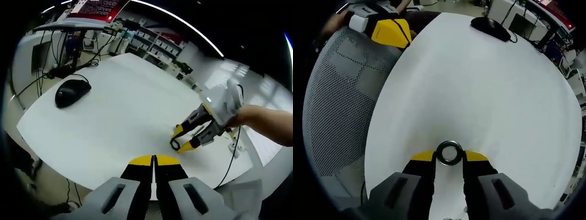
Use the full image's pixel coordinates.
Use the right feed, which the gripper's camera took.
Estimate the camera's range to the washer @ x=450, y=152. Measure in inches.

4.7 inches

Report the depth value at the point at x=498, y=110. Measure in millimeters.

130 millimeters

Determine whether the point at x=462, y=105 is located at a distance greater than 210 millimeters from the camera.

no

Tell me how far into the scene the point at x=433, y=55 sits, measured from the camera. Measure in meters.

0.155 meters

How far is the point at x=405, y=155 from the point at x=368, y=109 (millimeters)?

118 millimeters

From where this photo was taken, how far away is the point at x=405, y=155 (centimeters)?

11.9 centimeters

